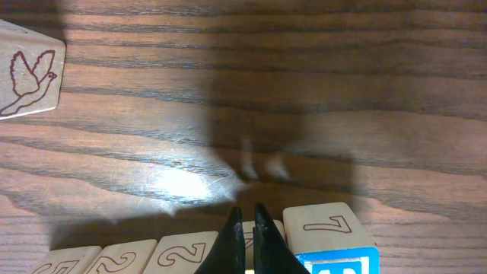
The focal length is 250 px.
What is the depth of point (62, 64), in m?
0.10
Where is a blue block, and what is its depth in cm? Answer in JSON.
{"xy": [354, 261], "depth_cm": 8.5}
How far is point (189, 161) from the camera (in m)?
0.11
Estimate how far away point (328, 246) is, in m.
0.09
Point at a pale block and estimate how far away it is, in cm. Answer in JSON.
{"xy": [181, 251], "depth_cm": 11.0}
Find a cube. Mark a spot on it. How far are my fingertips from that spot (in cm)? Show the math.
Where the fingertips would meet: at (240, 226), depth: about 9.5 cm
Cube: at (33, 52), depth: about 8.8 cm
Ahead = object depth - fingertip depth = 8.8 - 9.5 = -0.7 cm
Right of the fingertips: about -7.4 cm
Down from the fingertips: about -6.5 cm
Straight-line distance = sqrt(ahead^2 + right^2 + down^2) = sqrt((-0.7)^2 + (-7.4)^2 + (-6.5)^2) = 9.9 cm
